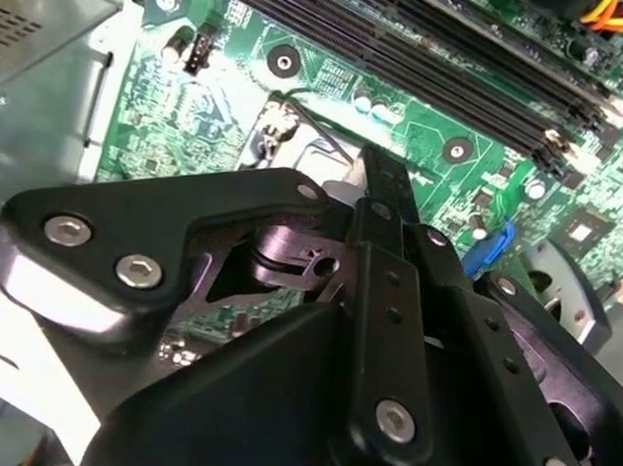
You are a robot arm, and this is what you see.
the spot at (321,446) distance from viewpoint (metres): 0.066
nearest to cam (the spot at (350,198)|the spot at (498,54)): spot at (350,198)
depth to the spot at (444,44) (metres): 0.165
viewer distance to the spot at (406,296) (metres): 0.092
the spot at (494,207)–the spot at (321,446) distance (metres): 0.165
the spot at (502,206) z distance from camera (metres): 0.207
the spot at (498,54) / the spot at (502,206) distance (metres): 0.067
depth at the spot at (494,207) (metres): 0.207
